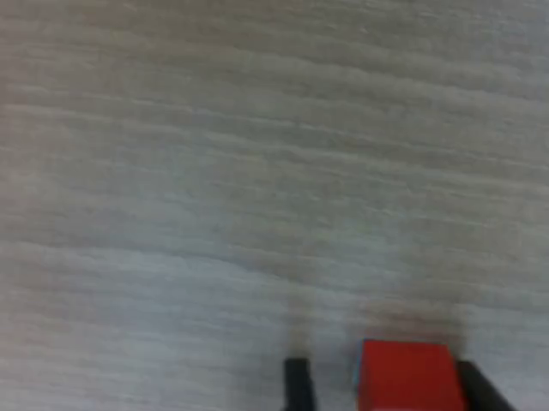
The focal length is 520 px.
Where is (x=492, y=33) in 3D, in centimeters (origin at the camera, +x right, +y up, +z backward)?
(5.0, 3.9, -12.0)

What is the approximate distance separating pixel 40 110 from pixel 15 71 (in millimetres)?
11

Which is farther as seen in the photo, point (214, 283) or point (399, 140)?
point (214, 283)

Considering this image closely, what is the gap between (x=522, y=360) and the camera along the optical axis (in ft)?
0.52

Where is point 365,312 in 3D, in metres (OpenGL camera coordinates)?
(0.027, -0.031, -0.156)

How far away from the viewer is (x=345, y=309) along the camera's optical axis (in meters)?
0.16

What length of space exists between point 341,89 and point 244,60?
0.03 metres

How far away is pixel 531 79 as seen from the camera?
0.407 feet

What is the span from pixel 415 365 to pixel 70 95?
118mm

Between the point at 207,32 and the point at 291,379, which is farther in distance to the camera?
the point at 291,379

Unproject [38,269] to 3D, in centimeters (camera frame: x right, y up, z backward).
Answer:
(-6.9, -1.8, -15.6)

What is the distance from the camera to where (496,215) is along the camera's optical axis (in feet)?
0.46

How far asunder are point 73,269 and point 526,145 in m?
0.13

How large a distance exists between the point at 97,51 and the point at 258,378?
108mm

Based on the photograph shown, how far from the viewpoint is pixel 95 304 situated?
0.16m

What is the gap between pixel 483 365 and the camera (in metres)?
0.16

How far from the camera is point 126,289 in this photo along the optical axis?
157 millimetres

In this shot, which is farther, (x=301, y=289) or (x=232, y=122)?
(x=301, y=289)

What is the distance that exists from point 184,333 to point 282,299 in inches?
1.31

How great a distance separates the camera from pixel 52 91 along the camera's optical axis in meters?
0.13

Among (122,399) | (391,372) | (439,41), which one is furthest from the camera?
(122,399)

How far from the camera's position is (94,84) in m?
0.13

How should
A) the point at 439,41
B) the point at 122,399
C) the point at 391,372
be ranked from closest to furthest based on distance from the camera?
the point at 439,41, the point at 391,372, the point at 122,399
